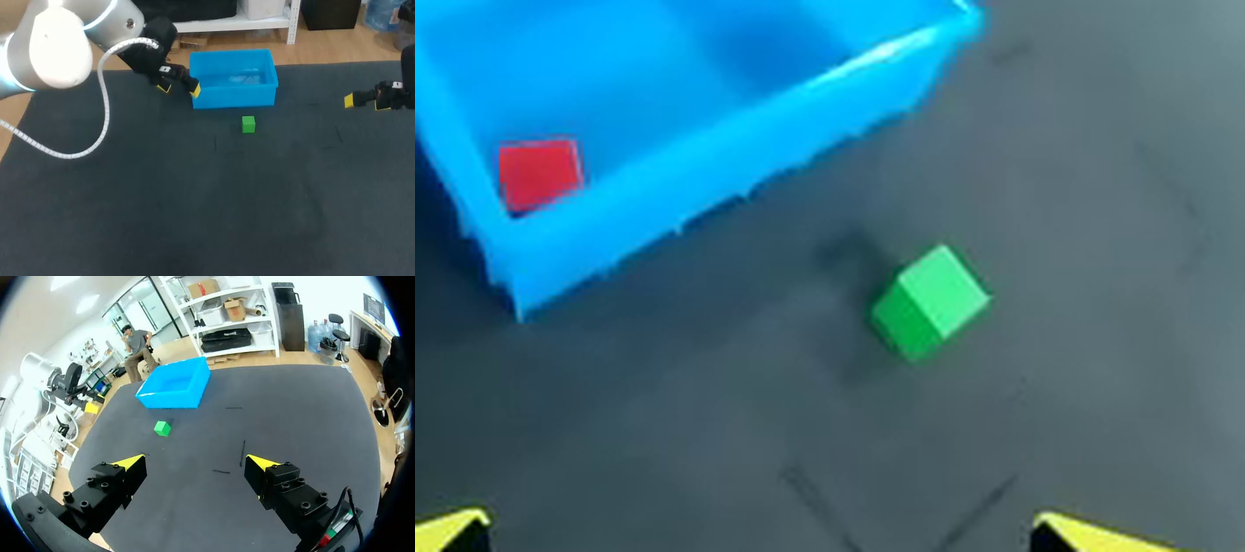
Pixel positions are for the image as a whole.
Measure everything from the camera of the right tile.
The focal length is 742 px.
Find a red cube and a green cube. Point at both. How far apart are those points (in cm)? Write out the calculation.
Red cube: at (540, 170), depth: about 25.3 cm
Green cube: at (926, 307), depth: about 27.4 cm
Gap across the image: about 14.9 cm
Depth gap = 27.4 - 25.3 = 2.1 cm
Straight-line distance = sqrt(gap across the image^2 + depth gap^2) = sqrt(14.9^2 + 2.1^2) = 15.0 cm
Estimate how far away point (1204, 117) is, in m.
0.441
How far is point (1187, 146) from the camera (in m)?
0.418
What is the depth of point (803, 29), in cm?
36.2
